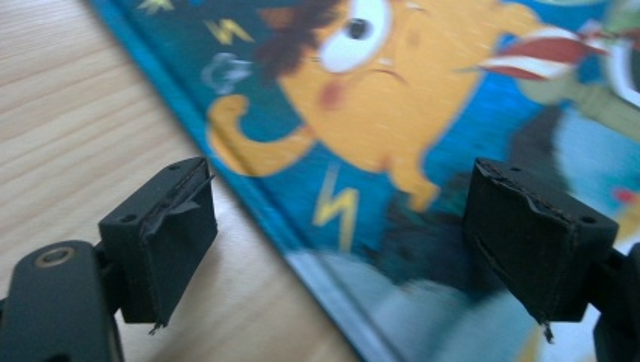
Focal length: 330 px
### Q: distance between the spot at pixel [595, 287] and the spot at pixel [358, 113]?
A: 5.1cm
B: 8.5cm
B: 8.5cm

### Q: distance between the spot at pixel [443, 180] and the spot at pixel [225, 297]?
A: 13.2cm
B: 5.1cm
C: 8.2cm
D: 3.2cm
C: 8.2cm

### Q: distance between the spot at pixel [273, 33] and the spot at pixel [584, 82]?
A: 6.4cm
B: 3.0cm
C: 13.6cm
C: 13.6cm

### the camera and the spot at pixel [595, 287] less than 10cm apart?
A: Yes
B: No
A: Yes

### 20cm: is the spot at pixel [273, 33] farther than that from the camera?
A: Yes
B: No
B: No

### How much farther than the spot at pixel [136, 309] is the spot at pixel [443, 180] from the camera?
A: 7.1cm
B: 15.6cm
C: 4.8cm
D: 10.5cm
C: 4.8cm

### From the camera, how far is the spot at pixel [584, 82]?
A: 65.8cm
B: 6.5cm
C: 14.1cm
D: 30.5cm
C: 14.1cm

